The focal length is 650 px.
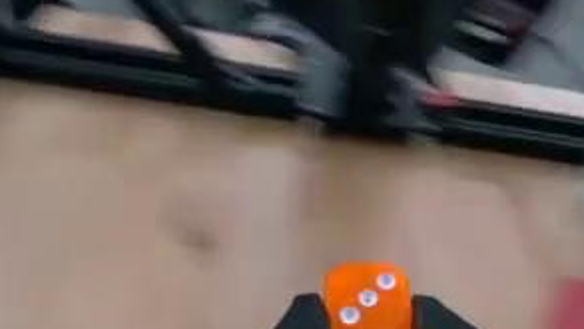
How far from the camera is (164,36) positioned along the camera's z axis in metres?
0.585

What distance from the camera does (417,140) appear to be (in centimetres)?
61.8

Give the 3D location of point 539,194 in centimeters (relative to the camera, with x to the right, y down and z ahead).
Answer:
(22.2, 2.7, 57.4)

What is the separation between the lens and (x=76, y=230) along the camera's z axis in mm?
437

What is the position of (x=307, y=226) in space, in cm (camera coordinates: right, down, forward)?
(1.2, 4.6, 48.0)

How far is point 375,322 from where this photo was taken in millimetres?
102

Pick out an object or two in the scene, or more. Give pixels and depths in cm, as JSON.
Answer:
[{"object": "tiny orange die", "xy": [369, 318], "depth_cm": 10.2}]

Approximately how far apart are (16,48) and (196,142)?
20.1cm

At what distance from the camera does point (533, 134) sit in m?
0.636

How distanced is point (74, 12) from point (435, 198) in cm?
42.0

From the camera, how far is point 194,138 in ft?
1.840

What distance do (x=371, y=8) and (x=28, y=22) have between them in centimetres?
45.9

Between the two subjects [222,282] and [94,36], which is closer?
[222,282]

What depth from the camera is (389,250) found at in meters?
0.471

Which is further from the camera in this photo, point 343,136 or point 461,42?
point 343,136

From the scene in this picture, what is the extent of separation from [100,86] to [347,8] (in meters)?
0.374

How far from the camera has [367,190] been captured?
1.758 ft
